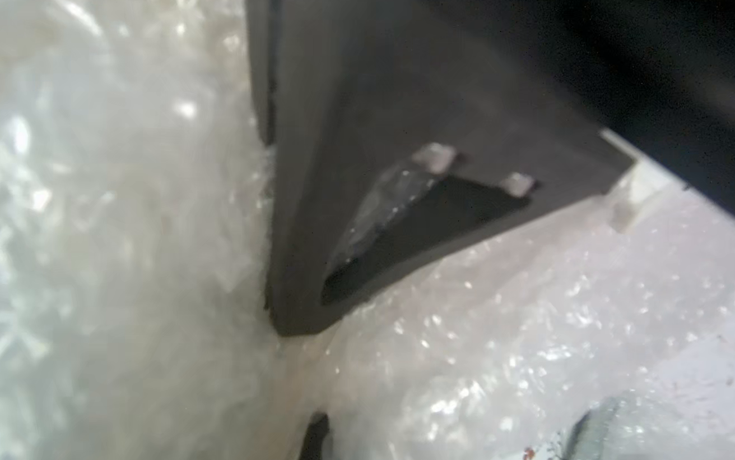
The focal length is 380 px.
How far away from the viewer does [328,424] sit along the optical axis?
88mm

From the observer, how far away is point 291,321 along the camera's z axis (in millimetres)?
88

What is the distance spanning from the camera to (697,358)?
40.6 centimetres

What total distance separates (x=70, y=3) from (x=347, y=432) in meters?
0.10

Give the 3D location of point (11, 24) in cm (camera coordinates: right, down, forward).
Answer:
(-5.9, -3.2, 5.6)

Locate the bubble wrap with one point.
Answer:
[94,274]

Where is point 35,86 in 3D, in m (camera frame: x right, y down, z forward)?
(-0.055, -0.022, 0.057)

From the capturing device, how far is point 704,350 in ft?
1.32

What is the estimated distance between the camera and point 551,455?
0.26m

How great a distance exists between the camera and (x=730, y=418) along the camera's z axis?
384 millimetres

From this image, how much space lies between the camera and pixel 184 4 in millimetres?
77

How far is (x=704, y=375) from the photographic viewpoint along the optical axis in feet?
1.31
